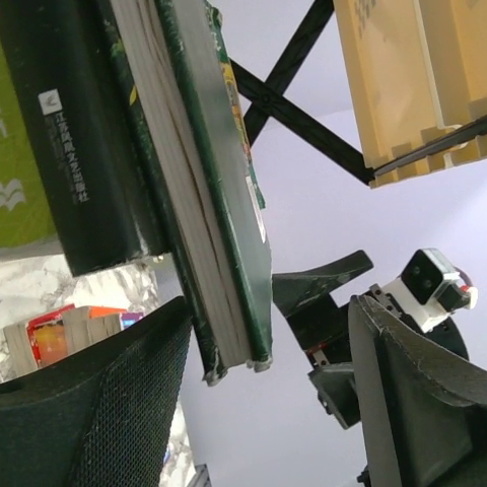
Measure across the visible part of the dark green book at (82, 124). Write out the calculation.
Real size ≈ 1.9 cm
Opposite edges: (28, 140), (125, 112)
Apparent size = √((125 − 28)² + (140 − 112)²) = 101 px
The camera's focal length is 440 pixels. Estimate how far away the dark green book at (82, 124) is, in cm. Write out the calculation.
Depth = focal length × real size ÷ apparent size = 440 × 1.9 ÷ 101 = 8.3 cm
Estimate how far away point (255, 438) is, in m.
1.01
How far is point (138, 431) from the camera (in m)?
0.09
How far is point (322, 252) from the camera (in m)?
1.06
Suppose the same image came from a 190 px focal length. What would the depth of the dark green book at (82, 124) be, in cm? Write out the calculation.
Depth = focal length × real size ÷ apparent size = 190 × 1.9 ÷ 101 = 3.6 cm
